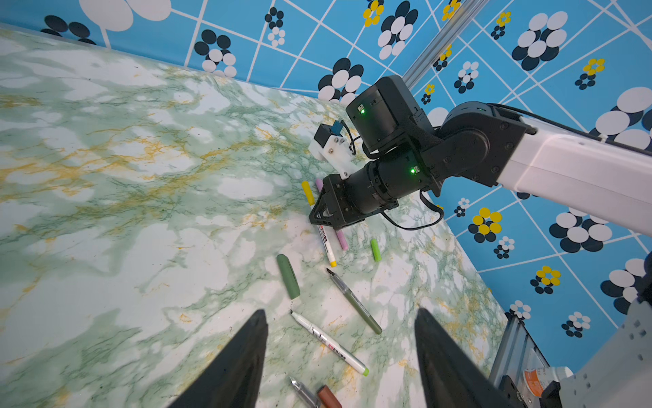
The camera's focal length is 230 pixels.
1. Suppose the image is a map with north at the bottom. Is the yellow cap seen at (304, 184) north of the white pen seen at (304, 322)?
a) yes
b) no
b) no
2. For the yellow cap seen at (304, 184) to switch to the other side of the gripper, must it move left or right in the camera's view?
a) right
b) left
a) right
